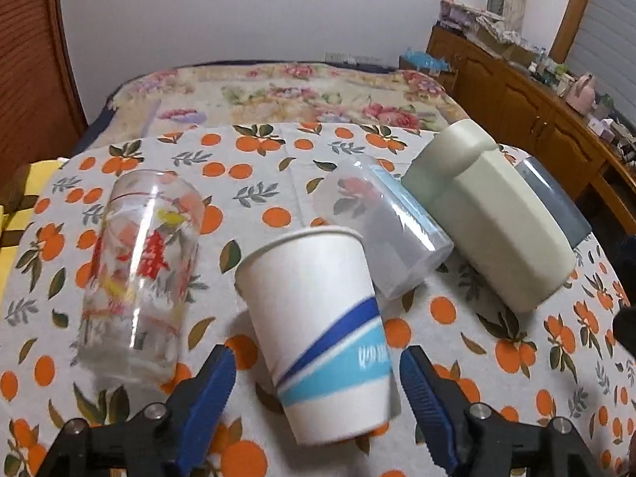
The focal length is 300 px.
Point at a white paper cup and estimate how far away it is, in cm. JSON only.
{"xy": [322, 329], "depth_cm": 11.6}
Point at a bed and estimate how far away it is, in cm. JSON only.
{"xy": [273, 93], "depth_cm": 88.2}
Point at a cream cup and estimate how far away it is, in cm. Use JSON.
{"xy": [488, 221], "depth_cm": 17.4}
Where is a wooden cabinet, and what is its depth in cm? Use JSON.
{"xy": [542, 108], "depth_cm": 102.9}
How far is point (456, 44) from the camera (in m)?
1.425
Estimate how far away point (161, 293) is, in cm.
12.6
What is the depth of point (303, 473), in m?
0.131
